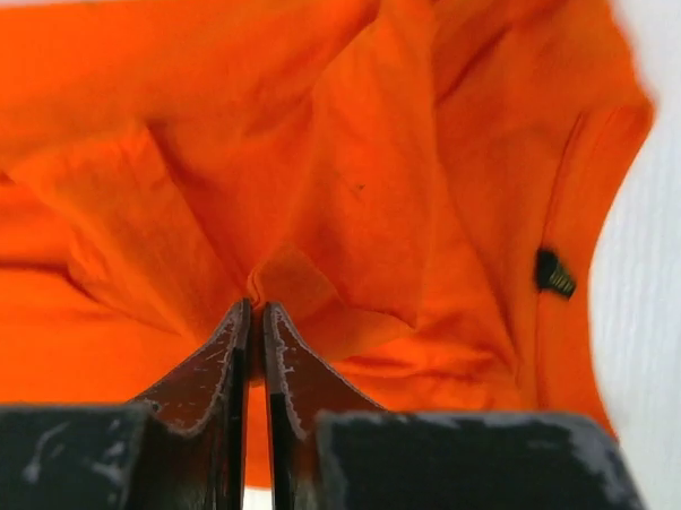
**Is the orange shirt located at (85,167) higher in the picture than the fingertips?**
Yes

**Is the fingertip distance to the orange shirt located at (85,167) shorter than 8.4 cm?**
No

